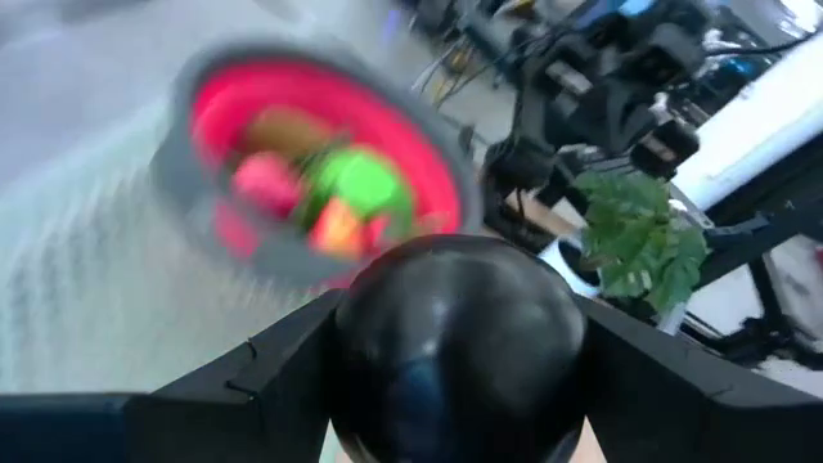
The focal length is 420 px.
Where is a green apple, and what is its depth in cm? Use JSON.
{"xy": [360, 180], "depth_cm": 24.6}
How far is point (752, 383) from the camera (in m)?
0.061
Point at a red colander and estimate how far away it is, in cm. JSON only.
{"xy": [211, 109], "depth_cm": 25.1}
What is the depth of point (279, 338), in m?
0.076
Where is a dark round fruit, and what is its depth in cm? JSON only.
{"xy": [449, 337], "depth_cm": 7.4}
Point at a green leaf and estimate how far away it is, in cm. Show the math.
Pixel: (643, 238)
Endpoints: (583, 246), (703, 236)
Apparent size = √((703 - 583)² + (246 - 236)²) = 120 px
Real size ≈ 14.2 cm
Distance from the camera = focal length · real size / apparent size = 420 · 14.2 / 120 = 49.7 cm
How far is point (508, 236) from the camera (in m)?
0.685
